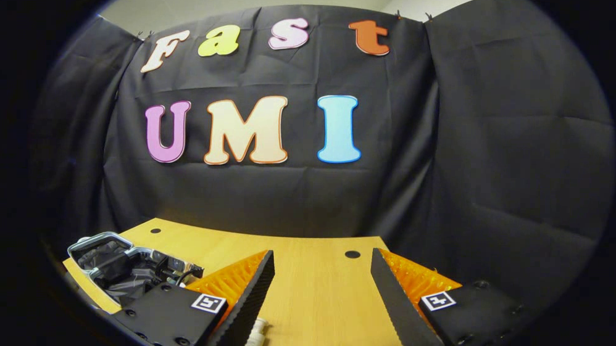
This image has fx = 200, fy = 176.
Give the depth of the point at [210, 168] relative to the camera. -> Estimated at 769 mm.
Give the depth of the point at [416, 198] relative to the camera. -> Estimated at 798 mm.
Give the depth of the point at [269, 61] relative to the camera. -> Estimated at 763 mm.
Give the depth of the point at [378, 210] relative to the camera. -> Estimated at 800 mm.
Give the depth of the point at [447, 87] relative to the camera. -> Estimated at 658 mm.
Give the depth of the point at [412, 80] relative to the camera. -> Estimated at 719 mm.
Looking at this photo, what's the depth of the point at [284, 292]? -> It's 416 mm away.
